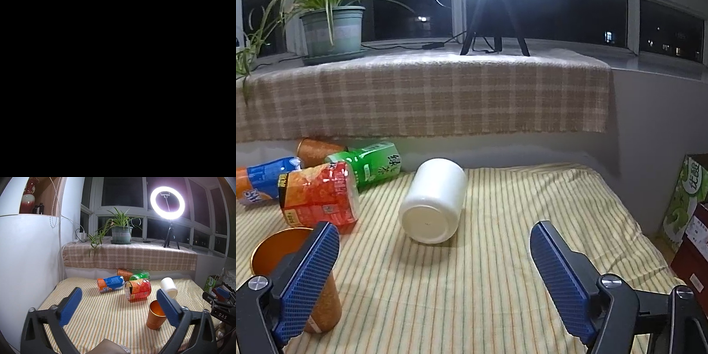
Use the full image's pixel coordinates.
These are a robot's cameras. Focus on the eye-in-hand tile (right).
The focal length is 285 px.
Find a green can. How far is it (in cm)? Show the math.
Location: (366, 164)
Opposite edges: (359, 148), (368, 185)
Span in pixels = sqrt((368 - 359)**2 + (185 - 148)**2) = 38 px
Actual span ~ 6.0 cm
Distance from the camera = focal length * actual span / span in pixels = 285 * 6.0 / 38 = 45.0 cm
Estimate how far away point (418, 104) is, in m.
0.469
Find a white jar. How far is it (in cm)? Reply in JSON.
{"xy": [434, 205], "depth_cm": 29.9}
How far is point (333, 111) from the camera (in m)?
0.479
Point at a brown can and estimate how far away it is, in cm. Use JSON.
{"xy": [315, 150], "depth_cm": 46.0}
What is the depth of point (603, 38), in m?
1.134
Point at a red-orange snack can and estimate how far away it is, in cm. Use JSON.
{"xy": [318, 193], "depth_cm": 31.7}
